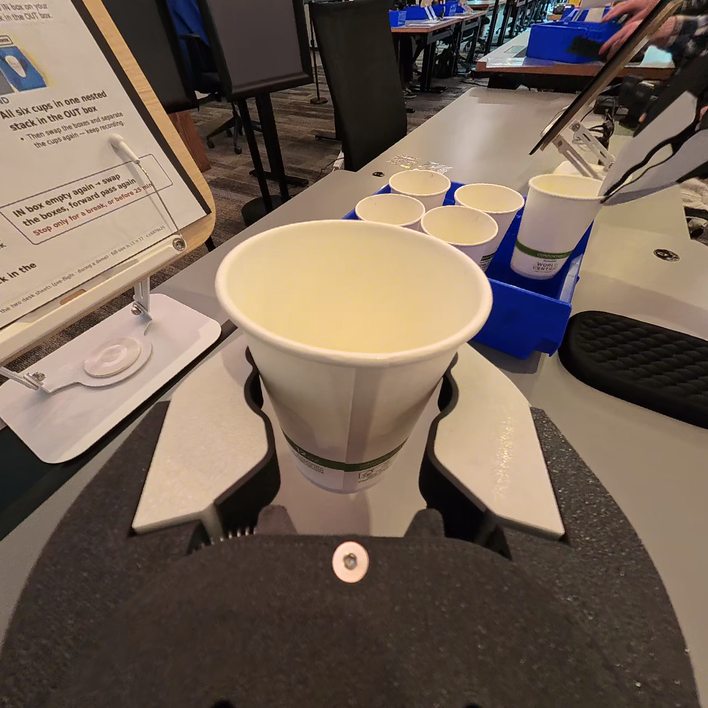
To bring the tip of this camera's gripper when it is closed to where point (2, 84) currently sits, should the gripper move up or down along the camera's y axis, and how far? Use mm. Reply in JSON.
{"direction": "up", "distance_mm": 177}

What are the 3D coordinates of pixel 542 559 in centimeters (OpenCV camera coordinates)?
(3.4, 3.7, 5.4)

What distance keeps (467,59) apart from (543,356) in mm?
6962

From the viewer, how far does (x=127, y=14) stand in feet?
2.15

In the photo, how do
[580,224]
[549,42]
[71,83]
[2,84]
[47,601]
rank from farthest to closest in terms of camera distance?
1. [549,42]
2. [580,224]
3. [71,83]
4. [2,84]
5. [47,601]

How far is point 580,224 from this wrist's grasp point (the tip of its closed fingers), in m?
0.36

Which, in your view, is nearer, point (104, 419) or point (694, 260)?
point (104, 419)

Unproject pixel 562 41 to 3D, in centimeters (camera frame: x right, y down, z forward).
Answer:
(91.1, -136.5, 129.8)

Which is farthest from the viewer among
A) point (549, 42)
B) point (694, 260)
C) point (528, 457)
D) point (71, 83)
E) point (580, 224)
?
point (549, 42)

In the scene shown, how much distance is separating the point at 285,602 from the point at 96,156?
1.150 feet

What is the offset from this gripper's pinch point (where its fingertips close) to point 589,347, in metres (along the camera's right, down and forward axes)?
(0.280, 0.000, 0.209)

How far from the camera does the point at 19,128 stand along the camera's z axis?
0.21 metres

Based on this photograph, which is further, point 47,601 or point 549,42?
point 549,42

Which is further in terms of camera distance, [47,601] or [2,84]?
[2,84]

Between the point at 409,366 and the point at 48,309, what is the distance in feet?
0.97

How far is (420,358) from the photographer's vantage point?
73 mm

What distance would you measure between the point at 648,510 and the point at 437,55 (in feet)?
21.66

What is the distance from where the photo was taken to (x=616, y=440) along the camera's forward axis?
0.30 metres

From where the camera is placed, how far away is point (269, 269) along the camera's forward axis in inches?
4.70

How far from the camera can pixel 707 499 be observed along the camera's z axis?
0.26 meters

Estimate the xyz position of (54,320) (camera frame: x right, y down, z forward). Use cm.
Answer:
(-22.8, -2.6, 22.6)

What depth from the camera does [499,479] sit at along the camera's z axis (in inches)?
2.66

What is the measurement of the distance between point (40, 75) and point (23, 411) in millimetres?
321

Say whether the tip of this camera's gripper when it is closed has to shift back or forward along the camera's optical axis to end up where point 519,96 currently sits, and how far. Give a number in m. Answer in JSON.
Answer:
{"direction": "forward", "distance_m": 1.187}

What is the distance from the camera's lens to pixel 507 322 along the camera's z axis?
33.6 centimetres

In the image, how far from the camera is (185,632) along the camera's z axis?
41 millimetres

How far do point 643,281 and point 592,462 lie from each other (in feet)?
1.15
